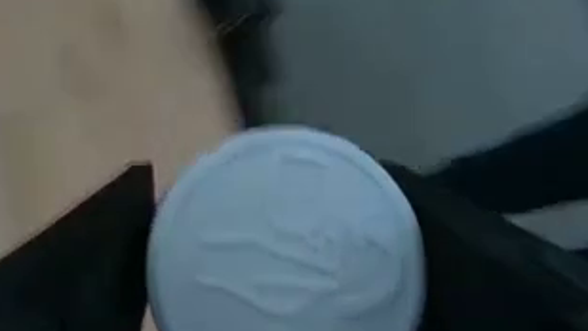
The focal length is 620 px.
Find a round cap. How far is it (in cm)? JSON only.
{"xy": [286, 269], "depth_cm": 8.9}
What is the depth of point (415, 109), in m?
1.620
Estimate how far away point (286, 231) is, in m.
0.090
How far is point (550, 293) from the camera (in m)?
0.062
